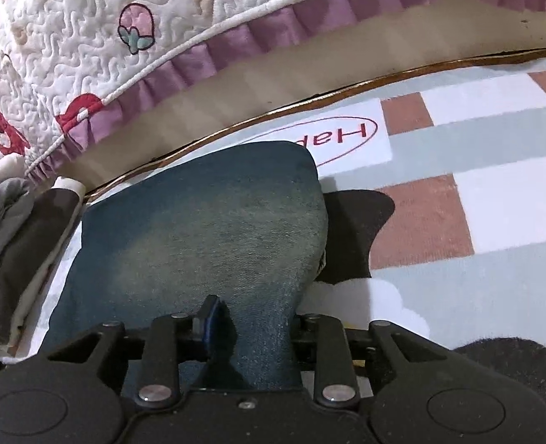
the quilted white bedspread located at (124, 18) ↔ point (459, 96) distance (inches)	15.8
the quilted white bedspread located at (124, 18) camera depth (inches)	12.1
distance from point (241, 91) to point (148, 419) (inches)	15.7
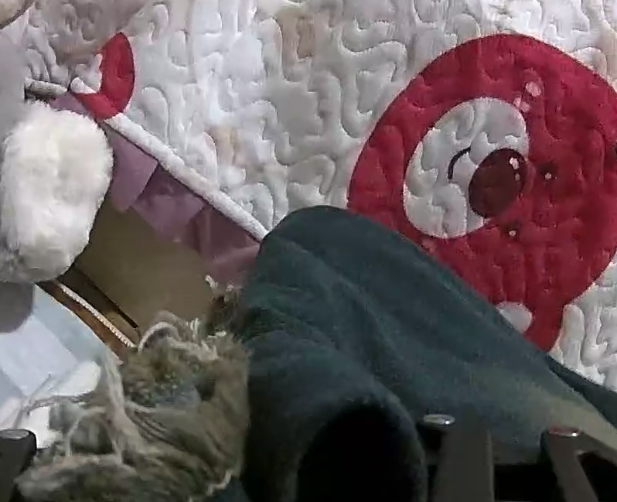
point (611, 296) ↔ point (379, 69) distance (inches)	8.9
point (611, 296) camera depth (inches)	14.4
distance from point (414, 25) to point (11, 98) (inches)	10.4
